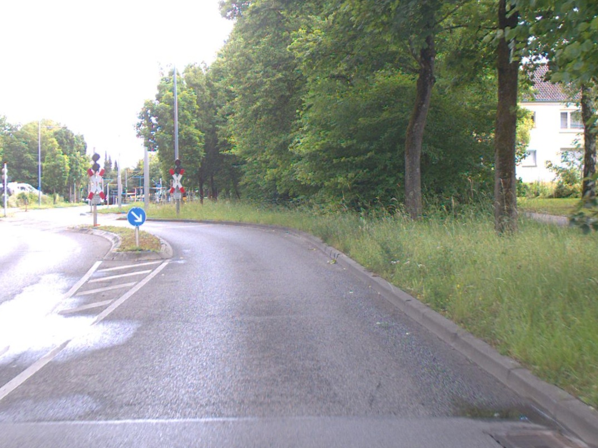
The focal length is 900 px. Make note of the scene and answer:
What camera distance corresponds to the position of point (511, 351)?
24.8ft

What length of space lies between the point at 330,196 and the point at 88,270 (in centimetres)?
1044

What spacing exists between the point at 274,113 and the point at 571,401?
96.7 ft

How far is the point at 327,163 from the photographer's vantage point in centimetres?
2609

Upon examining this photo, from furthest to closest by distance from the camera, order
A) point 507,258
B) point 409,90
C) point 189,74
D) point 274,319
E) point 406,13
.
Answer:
1. point 189,74
2. point 409,90
3. point 406,13
4. point 507,258
5. point 274,319

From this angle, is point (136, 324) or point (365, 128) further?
point (365, 128)

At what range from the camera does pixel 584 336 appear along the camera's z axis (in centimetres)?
717

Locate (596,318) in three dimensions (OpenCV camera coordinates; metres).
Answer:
(2.52, 0.76, 7.67)

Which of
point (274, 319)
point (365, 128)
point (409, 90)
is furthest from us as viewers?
point (409, 90)

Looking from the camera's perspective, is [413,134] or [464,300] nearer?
[464,300]

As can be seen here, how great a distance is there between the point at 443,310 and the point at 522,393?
3.22 m

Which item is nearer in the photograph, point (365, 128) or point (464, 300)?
point (464, 300)

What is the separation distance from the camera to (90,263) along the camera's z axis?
17.9m

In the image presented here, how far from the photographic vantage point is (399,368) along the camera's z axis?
7.58m

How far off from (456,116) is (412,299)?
1472cm

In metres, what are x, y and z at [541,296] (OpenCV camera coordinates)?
(2.48, 0.70, 9.27)

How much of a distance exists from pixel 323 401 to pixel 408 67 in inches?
754

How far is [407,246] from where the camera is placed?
14.7 m

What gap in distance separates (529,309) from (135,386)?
12.6 ft

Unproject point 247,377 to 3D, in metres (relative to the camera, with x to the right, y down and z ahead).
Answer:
(-0.41, 1.16, 7.16)

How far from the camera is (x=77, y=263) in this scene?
18.0 metres

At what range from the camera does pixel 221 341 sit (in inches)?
349

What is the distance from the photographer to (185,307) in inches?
448
